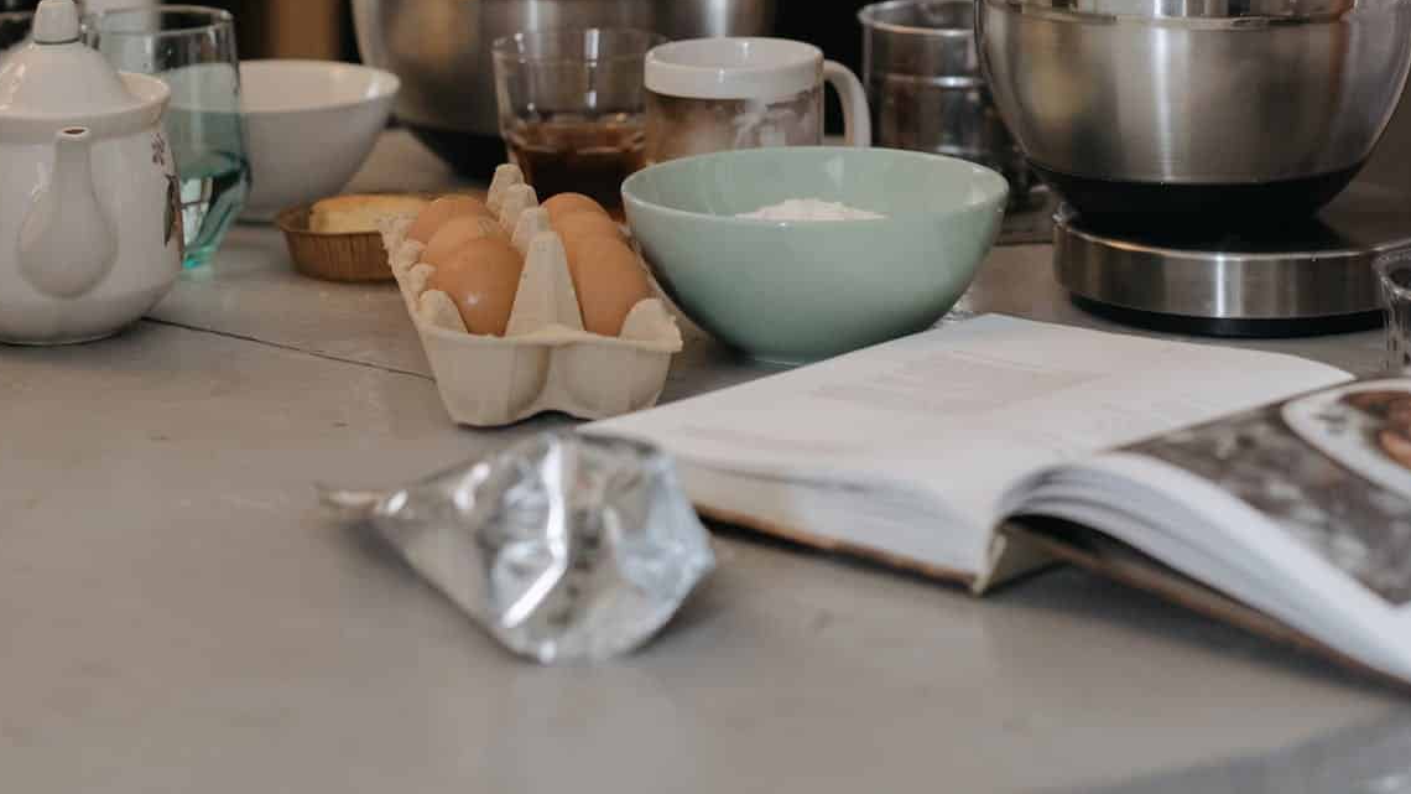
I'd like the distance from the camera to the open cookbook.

1.69 m

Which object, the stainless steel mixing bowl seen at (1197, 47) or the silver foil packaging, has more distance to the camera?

the stainless steel mixing bowl

